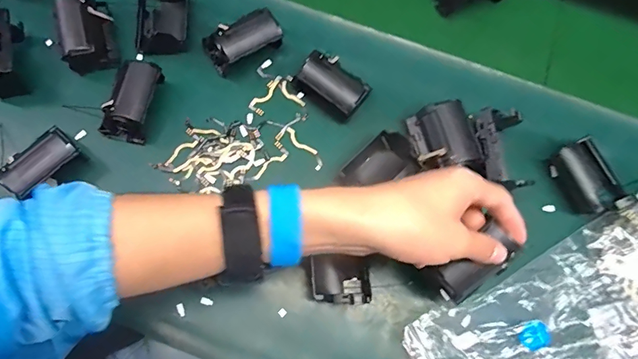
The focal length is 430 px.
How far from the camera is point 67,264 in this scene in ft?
0.745

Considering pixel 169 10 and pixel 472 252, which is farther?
pixel 169 10

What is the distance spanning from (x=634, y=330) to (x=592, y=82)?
10.42 inches

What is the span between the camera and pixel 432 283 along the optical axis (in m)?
0.407

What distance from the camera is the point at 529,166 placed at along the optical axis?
451mm

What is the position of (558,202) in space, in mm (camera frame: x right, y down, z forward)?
(227, 21, 446)

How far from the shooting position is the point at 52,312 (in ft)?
0.805

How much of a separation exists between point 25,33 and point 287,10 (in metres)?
0.268

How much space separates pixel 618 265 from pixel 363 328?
0.772ft

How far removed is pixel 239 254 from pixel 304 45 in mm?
258

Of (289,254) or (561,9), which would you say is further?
(561,9)

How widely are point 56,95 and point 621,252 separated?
1.812ft

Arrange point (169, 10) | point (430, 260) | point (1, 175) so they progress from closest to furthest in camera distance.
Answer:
point (430, 260) < point (1, 175) < point (169, 10)

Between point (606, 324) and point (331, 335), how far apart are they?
23.7 centimetres

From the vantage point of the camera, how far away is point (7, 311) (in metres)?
0.214

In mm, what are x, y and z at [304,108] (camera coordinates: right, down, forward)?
(-17, -72, 436)

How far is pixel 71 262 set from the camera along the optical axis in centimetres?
22.8

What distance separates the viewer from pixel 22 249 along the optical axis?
224mm

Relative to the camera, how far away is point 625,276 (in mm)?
419

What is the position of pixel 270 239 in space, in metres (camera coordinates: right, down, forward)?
(-0.031, 0.037, 0.267)

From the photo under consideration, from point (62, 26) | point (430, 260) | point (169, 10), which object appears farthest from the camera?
point (169, 10)

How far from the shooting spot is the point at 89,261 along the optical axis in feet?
0.766

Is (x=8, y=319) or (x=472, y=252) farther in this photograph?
(x=472, y=252)
